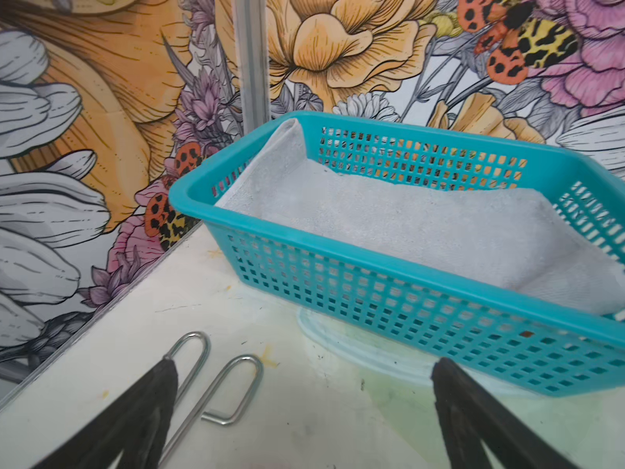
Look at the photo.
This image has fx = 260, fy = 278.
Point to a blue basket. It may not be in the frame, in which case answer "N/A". (345, 284)
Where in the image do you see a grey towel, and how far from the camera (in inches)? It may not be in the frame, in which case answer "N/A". (408, 227), 10.7 inches
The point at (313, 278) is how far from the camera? 7.9 inches
